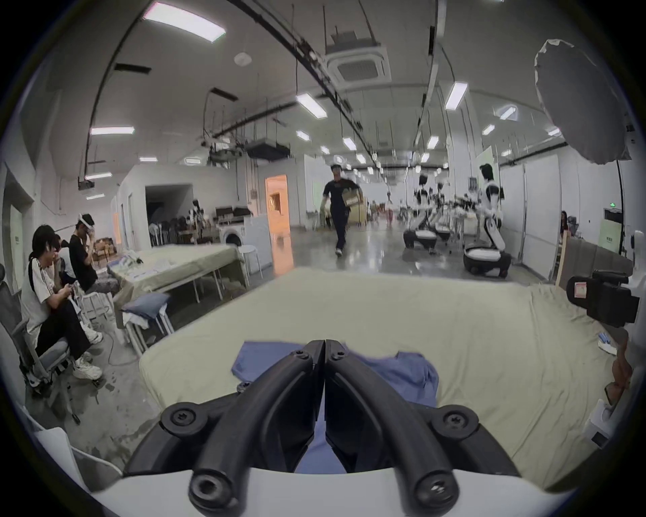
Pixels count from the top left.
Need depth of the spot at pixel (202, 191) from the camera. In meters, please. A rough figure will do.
Approx. 5.93 m.
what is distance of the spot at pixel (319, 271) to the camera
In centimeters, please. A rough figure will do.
Approx. 130 cm.
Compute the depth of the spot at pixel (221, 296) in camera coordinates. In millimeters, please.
Approx. 1918 mm.
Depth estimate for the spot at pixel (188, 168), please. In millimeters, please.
Approx. 5282 mm.
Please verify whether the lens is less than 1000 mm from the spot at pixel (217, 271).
No.
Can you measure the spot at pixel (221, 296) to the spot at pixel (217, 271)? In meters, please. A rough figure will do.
Approx. 0.32 m.
